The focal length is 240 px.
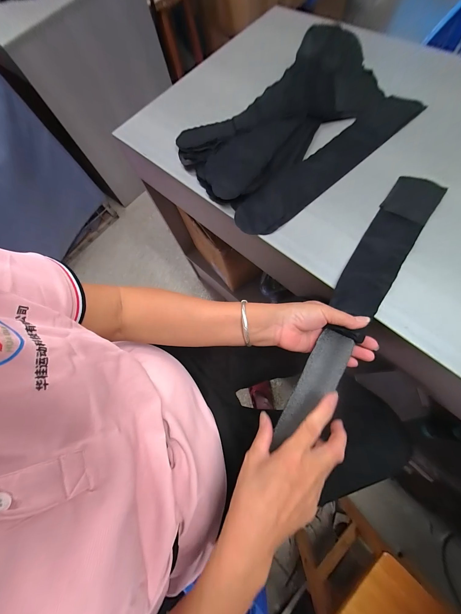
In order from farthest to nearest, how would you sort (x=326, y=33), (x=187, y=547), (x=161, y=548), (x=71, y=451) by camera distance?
(x=326, y=33)
(x=187, y=547)
(x=161, y=548)
(x=71, y=451)

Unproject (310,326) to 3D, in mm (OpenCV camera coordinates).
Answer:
(106, 26, 311)

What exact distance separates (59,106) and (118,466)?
148.6cm

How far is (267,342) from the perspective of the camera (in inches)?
12.62

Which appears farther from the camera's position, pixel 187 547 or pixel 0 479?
pixel 187 547

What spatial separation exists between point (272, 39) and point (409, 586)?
1.29 meters

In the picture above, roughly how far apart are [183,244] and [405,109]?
2.546 ft

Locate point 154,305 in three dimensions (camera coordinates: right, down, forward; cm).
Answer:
(-10.1, -0.2, 31.6)

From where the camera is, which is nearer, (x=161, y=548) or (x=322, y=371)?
(x=161, y=548)

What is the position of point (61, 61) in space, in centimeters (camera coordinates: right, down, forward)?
(-67.9, -99.0, 96.0)

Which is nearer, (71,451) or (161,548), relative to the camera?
(71,451)

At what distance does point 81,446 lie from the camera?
0.19 meters

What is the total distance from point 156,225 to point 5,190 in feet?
1.99

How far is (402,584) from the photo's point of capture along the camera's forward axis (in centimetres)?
46.1

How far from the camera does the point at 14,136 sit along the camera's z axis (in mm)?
834

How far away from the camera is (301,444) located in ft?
0.83

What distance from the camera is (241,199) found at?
16.93 inches

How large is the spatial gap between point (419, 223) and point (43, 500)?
55.3 cm

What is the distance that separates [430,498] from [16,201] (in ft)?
5.93

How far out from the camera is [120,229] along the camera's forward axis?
138.4cm

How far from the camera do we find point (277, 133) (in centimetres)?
45.8

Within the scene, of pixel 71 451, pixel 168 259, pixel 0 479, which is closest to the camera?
pixel 0 479

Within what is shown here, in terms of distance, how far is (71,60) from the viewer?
38.13 inches
